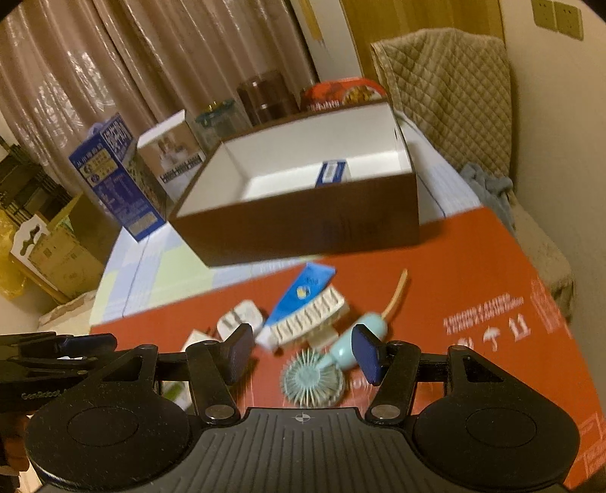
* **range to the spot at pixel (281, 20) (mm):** 1007
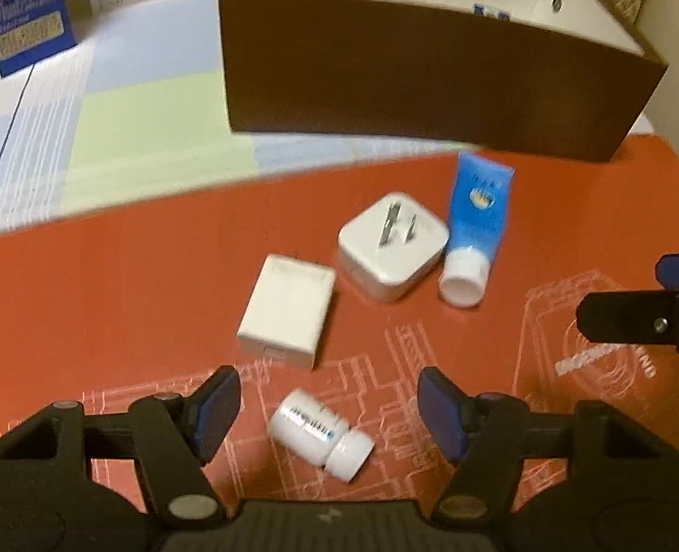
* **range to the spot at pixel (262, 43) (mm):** 264
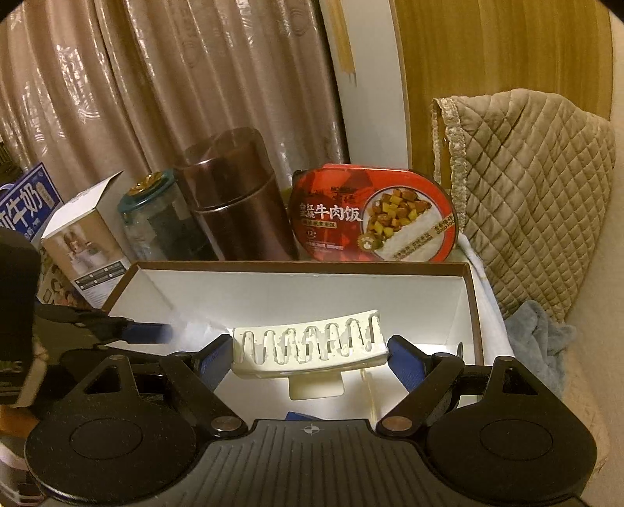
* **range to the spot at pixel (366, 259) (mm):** 355
